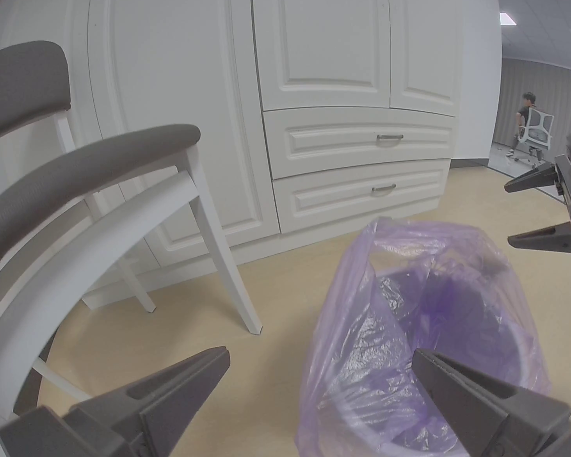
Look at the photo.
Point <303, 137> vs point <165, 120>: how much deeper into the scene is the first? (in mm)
approx. 103 mm
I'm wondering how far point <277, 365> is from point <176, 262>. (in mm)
approx. 444 mm
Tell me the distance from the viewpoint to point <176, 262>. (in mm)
approx. 610 mm
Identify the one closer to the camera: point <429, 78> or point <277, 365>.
point <277, 365>
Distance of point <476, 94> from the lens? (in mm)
approx. 1134 mm
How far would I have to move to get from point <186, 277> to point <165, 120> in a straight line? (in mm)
approx. 472 mm
